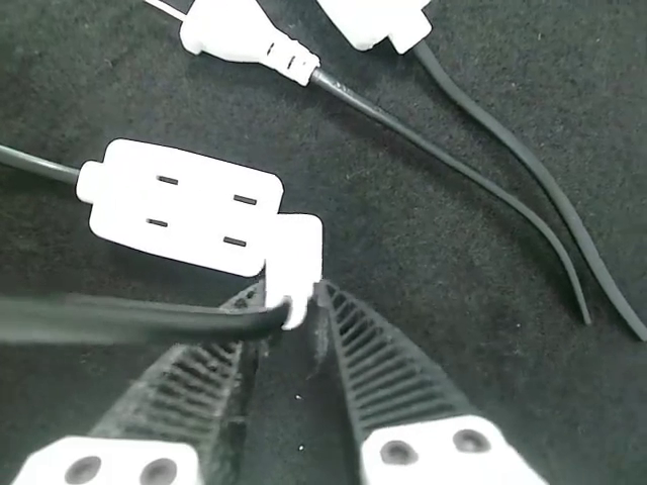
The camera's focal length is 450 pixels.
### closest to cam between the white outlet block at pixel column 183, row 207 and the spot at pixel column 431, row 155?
the white outlet block at pixel column 183, row 207

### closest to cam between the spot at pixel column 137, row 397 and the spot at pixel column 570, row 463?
the spot at pixel column 137, row 397

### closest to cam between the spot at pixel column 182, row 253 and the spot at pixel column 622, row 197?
the spot at pixel column 182, row 253

